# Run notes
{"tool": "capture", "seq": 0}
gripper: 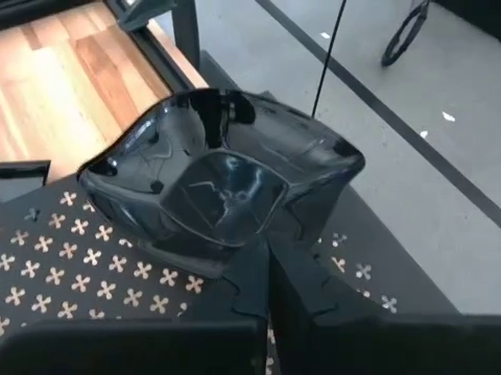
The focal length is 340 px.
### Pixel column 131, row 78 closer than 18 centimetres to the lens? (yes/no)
No.

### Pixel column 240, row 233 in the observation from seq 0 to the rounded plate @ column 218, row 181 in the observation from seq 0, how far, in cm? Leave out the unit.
2.2

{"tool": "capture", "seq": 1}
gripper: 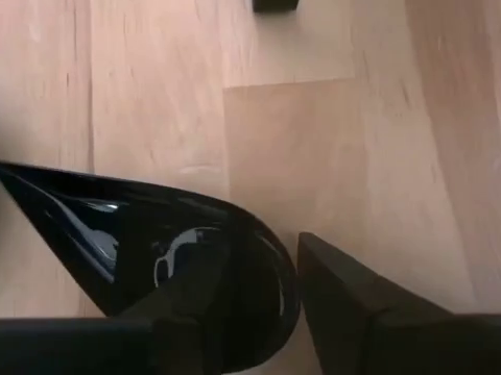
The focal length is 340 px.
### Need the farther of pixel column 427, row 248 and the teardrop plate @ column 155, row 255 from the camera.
pixel column 427, row 248

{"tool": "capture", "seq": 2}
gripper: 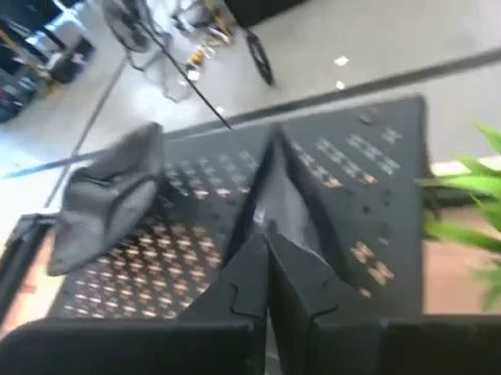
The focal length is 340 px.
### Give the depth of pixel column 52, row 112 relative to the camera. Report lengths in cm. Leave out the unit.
338.8

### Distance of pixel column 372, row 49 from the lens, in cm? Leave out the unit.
158.2

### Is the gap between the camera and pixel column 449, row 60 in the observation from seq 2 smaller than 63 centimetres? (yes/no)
No.

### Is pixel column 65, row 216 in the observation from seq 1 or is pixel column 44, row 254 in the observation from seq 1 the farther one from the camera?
pixel column 44, row 254 in the observation from seq 1

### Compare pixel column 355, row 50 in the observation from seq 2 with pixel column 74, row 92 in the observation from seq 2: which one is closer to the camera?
pixel column 355, row 50 in the observation from seq 2

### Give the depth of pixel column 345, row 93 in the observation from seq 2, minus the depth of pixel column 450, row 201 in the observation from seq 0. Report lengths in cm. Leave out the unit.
23.7

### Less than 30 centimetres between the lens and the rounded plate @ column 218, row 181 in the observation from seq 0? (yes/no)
Yes.

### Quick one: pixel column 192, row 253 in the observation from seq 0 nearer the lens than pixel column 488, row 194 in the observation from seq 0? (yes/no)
Yes.

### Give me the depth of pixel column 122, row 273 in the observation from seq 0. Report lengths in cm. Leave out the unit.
13.6

